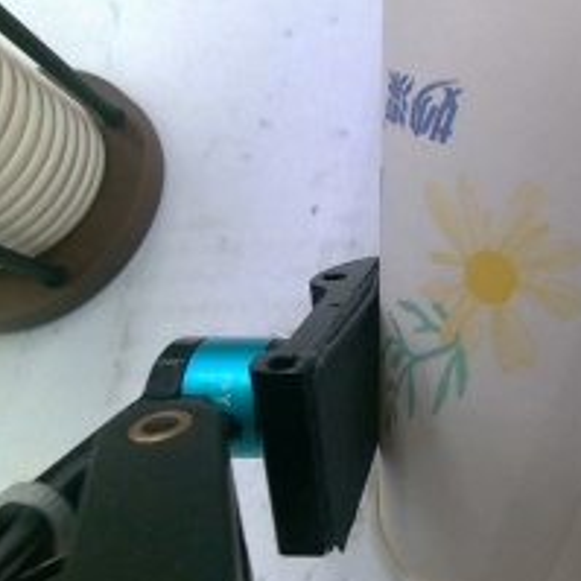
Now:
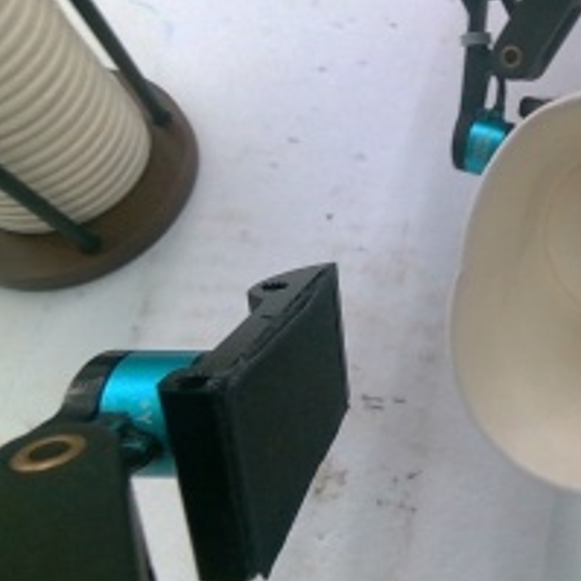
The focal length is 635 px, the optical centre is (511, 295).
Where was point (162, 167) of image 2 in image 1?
[121, 176]
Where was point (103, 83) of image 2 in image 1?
[27, 90]
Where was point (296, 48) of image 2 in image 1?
[256, 12]
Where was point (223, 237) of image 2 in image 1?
[199, 248]
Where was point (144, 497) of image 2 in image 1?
hidden
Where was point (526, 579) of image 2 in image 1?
out of view
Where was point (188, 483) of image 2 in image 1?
on the gripper
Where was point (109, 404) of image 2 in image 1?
on the gripper
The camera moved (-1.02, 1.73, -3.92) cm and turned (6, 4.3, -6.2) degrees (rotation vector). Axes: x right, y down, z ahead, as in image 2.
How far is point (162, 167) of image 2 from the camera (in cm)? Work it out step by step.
Same point in image 1: (121, 176)
Lens distortion: small
Without the rotation = (121, 176) rotated by (-6, -4.3, 6.2) degrees = (72, 194)
Shift in x = 72 - 162 = -90 px
Pixels from centre = 72 - 511 = -439 px
Depth = (focal length * move right - pixels from centre * move ahead) / shift = (635 * (-1.02) - (-439) * (-3.92)) / (-90) = (-647.7 - 1720.88) / (-90) = -2368.58 / (-90) = 26.3 cm
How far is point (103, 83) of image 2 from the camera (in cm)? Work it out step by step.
Same point in image 1: (27, 90)
Lens distortion: small
Without the rotation = (27, 90) rotated by (-6, -4.3, 6.2) degrees = (-12, 97)
Shift in x = -12 - 103 = -115 px
Pixels from centre = -12 - 511 = -523 px
Depth = (focal length * move right - pixels from centre * move ahead) / shift = (635 * (-1.02) - (-523) * (-3.92)) / (-115) = (-647.7 - 2050.16) / (-115) = -2697.86 / (-115) = 23.5 cm
